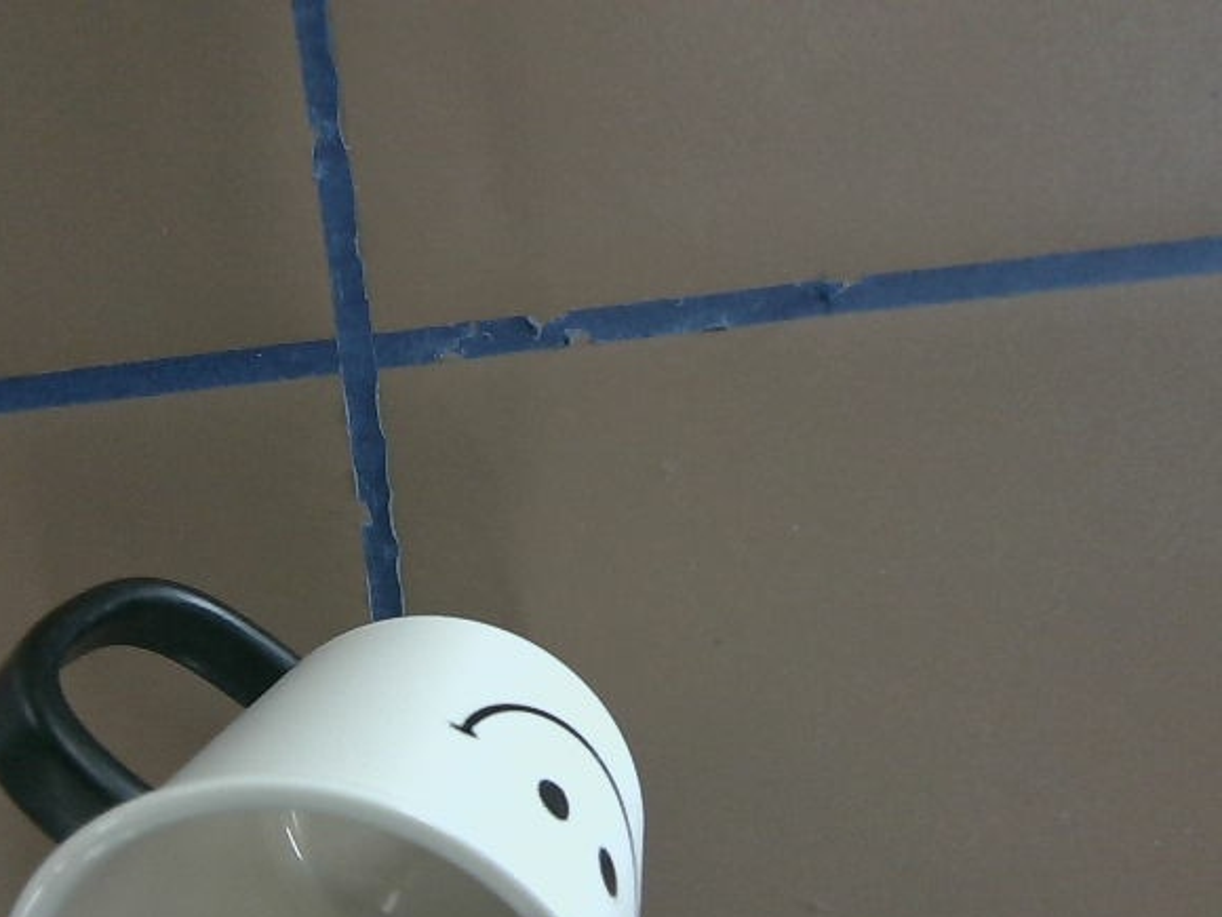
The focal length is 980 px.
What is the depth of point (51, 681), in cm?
16.4
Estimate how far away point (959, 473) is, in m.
0.263
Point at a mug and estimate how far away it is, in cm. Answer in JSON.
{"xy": [399, 825], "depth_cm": 12.4}
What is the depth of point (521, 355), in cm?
26.5
